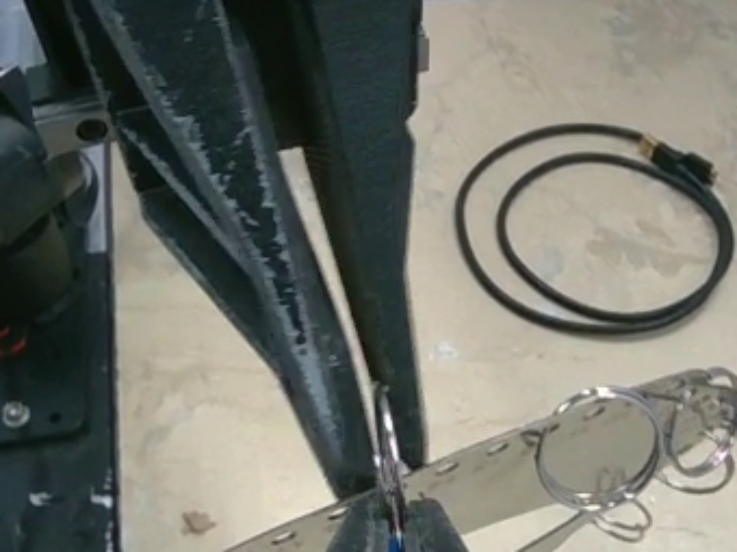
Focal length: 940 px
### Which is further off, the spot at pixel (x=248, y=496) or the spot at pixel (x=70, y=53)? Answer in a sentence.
The spot at pixel (x=248, y=496) is further.

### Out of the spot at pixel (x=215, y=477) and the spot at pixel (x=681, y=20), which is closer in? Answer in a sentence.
I'd say the spot at pixel (x=215, y=477).

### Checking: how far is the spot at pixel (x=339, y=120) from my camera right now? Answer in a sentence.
Its depth is about 13.9 centimetres.

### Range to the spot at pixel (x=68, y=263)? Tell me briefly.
Roughly 53.9 centimetres from the viewpoint.

